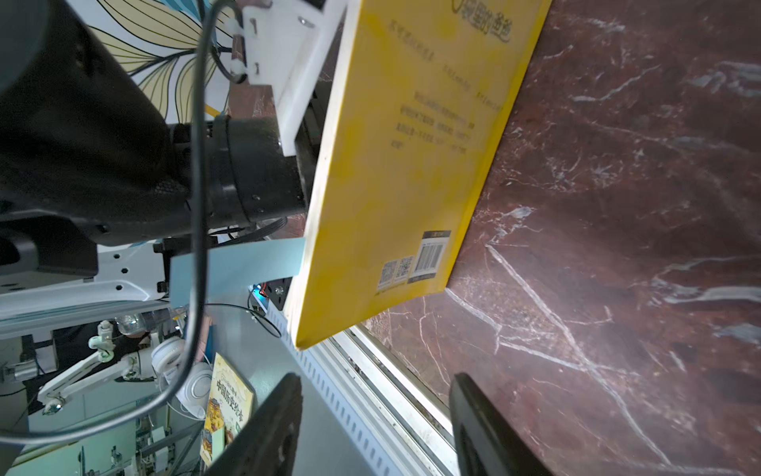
* **gripper lateral delta to the yellow cover seen at (403, 165):** 1.4 centimetres right.
* **Cam-frame gripper up/down to face the yellow cover seen at (403, 165):** Up.
* **forward reach from the jaw tips to the yellow cover seen at (403, 165):** 7.5 centimetres.
